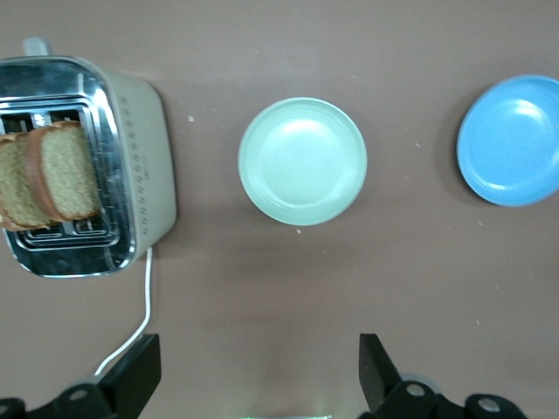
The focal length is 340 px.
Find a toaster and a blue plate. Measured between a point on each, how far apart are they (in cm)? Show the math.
Toaster: at (45, 89), depth ≈ 35.1 cm
Blue plate: at (509, 130), depth ≈ 53.4 cm
Difference across the image ≈ 61.0 cm
Depth difference = 53.4 - 35.1 = 18.3 cm
Straight-line distance = √(difference across the image² + depth difference²) = √(61.0² + 18.3²) = 63.7 cm
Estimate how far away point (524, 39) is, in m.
0.509
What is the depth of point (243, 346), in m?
0.636
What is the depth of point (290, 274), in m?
0.600
